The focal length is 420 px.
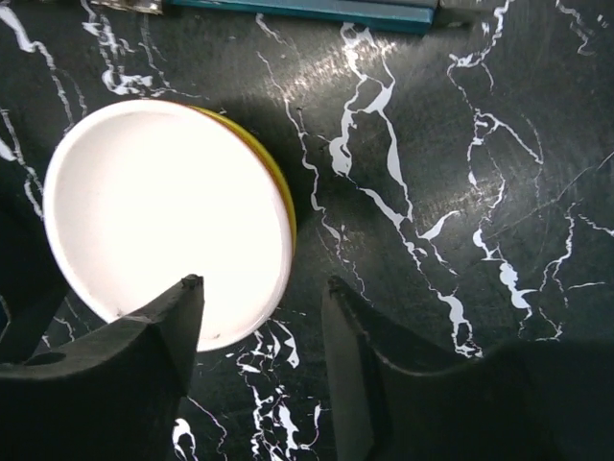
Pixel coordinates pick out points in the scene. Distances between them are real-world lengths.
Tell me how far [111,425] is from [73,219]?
0.479ft

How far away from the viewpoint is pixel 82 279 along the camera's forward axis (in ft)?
0.640

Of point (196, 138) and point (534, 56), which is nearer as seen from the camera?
point (196, 138)

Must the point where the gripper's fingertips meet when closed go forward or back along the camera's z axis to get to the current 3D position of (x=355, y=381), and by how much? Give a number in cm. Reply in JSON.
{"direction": "back", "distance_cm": 6.4}

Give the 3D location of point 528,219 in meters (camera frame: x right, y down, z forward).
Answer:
(0.113, -0.006, 0.220)

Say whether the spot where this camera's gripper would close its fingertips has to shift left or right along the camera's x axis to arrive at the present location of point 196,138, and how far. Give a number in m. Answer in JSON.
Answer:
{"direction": "left", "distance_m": 0.027}

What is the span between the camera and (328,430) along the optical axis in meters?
0.286

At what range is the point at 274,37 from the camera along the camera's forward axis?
0.214m

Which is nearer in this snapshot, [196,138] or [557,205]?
[196,138]

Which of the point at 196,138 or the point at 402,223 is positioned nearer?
the point at 196,138

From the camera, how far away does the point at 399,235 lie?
0.770 ft

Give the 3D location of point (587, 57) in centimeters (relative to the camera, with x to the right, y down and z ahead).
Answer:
(12.6, -7.8, 19.4)

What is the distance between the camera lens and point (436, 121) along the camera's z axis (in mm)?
213

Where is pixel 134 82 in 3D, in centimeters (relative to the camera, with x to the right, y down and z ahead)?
(-10.0, -8.6, 23.5)

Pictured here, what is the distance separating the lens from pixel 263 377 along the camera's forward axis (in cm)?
28.2

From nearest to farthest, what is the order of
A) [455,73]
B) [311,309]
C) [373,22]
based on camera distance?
[373,22]
[455,73]
[311,309]

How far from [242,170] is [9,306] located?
0.520 ft

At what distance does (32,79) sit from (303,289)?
212mm

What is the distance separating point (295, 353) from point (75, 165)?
0.173 metres

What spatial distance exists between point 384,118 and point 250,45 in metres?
0.080

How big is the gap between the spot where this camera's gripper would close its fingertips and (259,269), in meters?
0.019

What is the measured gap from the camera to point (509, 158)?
8.38 inches

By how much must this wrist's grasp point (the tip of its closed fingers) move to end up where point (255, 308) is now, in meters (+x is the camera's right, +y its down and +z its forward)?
(-0.005, 0.013, 0.024)

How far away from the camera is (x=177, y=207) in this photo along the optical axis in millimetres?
173

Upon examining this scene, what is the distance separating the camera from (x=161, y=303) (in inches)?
4.37

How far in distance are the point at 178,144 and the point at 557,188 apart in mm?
183

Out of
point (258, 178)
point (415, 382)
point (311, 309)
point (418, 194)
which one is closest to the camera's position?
point (415, 382)
